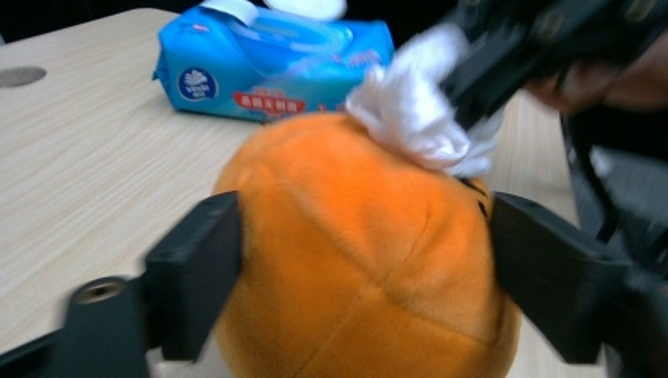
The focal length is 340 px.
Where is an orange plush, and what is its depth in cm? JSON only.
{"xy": [367, 298], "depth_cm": 7.5}
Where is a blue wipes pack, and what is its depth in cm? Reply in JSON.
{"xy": [274, 66], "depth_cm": 26.8}
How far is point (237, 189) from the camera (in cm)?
9.0
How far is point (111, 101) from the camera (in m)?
0.314
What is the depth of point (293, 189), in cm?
8.1
